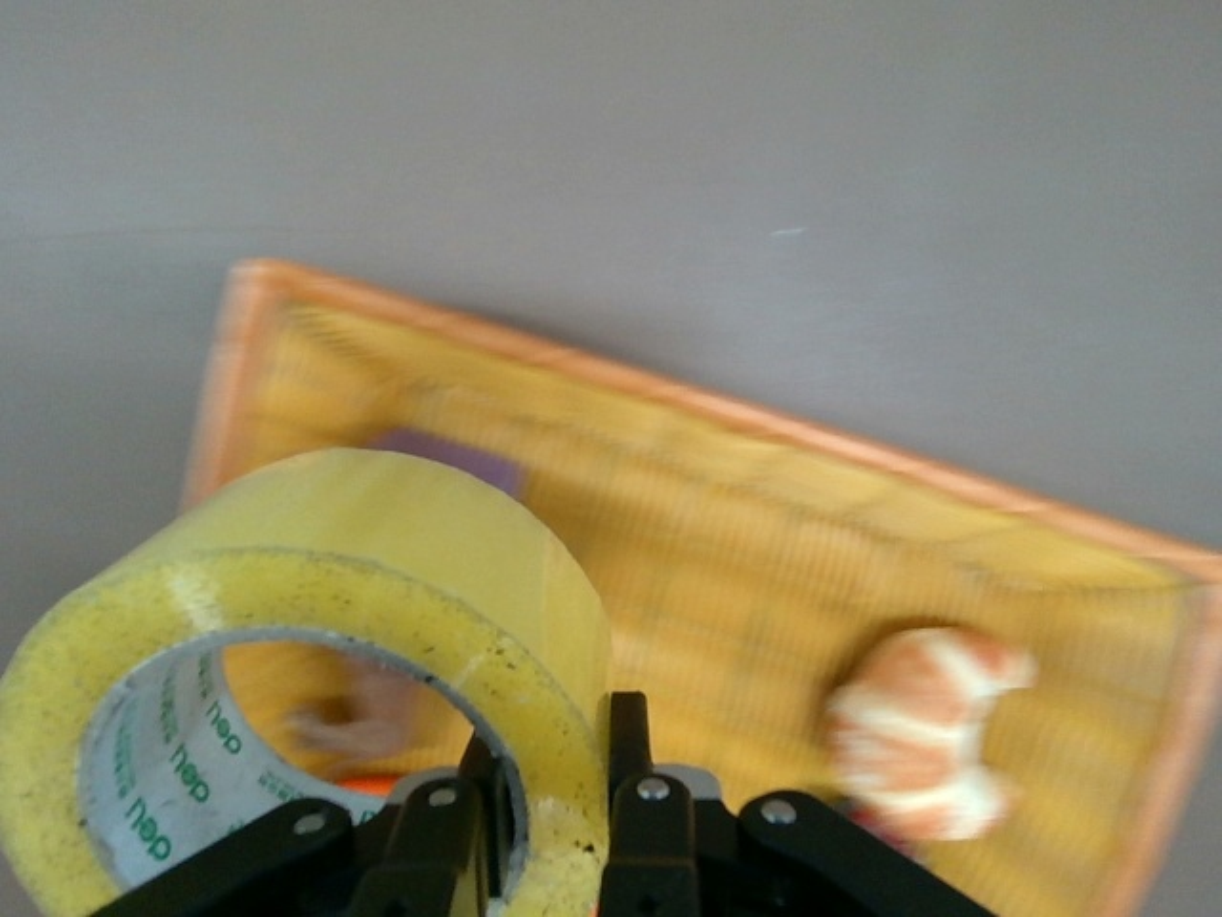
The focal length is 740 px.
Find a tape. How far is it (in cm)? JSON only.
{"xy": [384, 554], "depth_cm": 11.6}
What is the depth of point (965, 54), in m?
0.304
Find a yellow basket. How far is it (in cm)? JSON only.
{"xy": [753, 543], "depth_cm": 33.4}
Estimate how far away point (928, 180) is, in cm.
31.1
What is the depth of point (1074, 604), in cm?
31.9
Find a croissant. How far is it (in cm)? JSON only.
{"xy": [905, 725], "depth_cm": 30.2}
